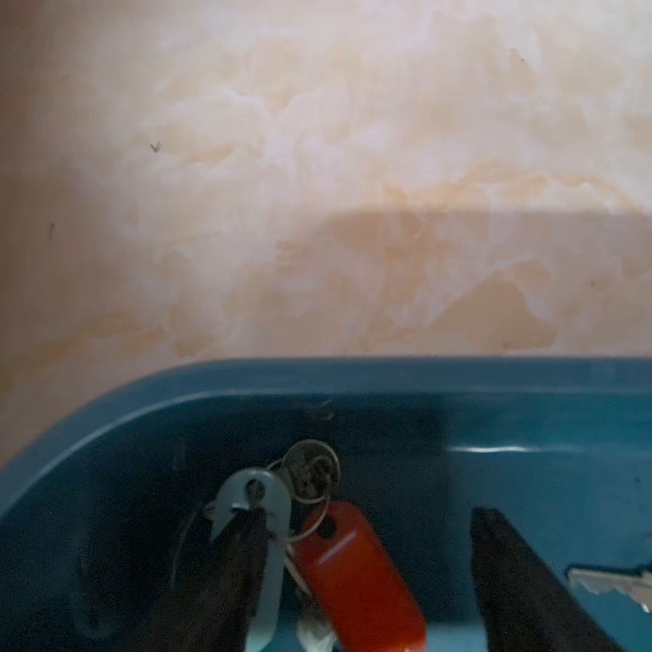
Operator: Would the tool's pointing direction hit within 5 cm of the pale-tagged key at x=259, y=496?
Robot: Yes
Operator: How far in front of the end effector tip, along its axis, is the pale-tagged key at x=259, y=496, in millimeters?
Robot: Estimated 13 mm.
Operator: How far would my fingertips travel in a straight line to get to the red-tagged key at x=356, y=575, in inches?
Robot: The fingertips are 0.7 in from the red-tagged key at x=356, y=575.
